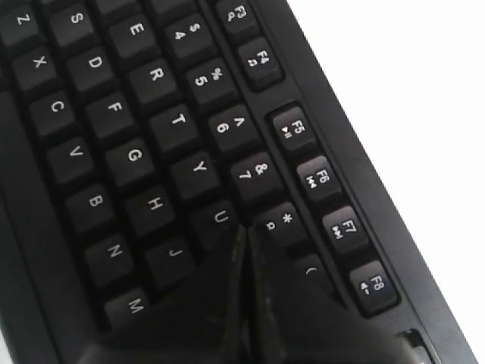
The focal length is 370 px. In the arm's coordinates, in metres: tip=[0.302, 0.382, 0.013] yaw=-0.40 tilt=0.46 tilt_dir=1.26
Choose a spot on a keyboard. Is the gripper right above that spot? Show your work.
Keyboard: pixel (129, 113)
Spot straight below the gripper: (246, 269)
Error right in the picture ≈ -0.043 m
Error up in the picture ≈ 0.053 m
Picture right, in the arm's axes = (cos(yaw), sin(yaw)) = (cos(-0.40), sin(-0.40)) = (0.921, -0.389)
Picture up, in the arm's axes = (-sin(yaw), cos(yaw)) = (0.389, 0.921)
Move = error right × picture right + error up × picture up = -0.043 × (0.921, -0.389) + 0.053 × (0.389, 0.921) = (-0.019, 0.066) m
Goal = tip + move = (0.302, 0.382) + (-0.019, 0.066) = (0.283, 0.448) m
Distance to move = √((-0.019)² + 0.066²) = 0.069 m
Lined up (within 0.02 m)? 0.069 ≥ 0.02, so no
